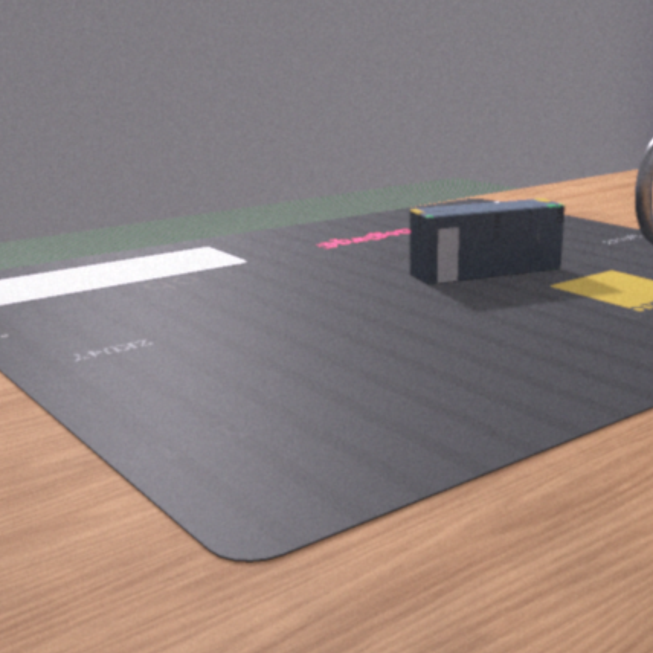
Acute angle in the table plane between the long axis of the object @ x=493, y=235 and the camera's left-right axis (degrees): 20
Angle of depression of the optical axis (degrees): 18
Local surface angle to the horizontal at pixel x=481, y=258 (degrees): 90
